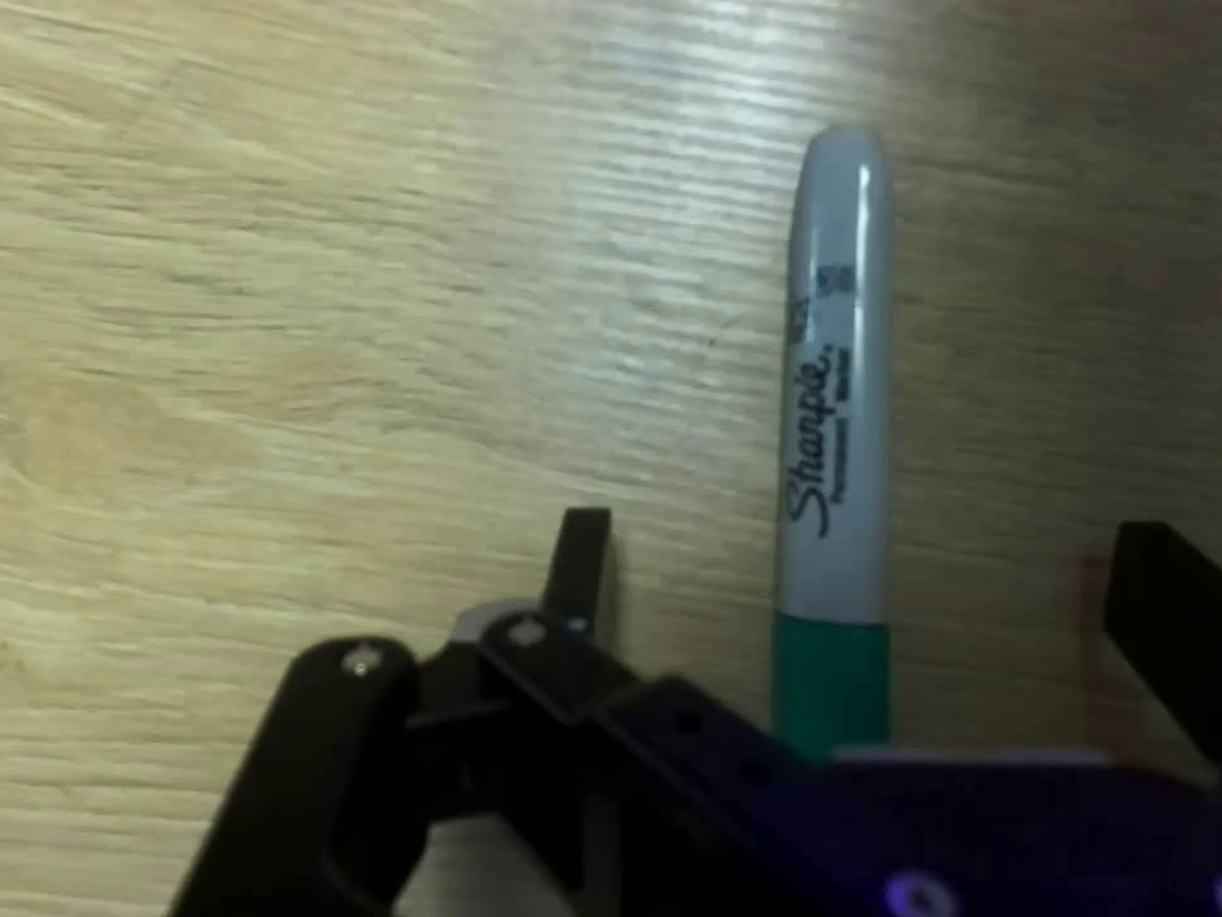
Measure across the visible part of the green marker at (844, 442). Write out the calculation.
True span ≈ 1.8 cm
Opposite edges: (781, 442), (888, 443)
Span in pixels = √((888 − 781)² + (443 − 442)²) = 107 px
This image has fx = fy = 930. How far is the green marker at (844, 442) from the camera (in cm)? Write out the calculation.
Depth = focal length × true span ÷ span in pixels = 930 × 1.8 ÷ 107 = 15.6 cm
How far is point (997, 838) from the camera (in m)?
0.088
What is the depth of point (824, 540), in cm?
16.1
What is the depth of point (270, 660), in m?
0.181
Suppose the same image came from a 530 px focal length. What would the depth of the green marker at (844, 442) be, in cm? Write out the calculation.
Depth = focal length × true span ÷ span in pixels = 530 × 1.8 ÷ 107 = 8.9 cm
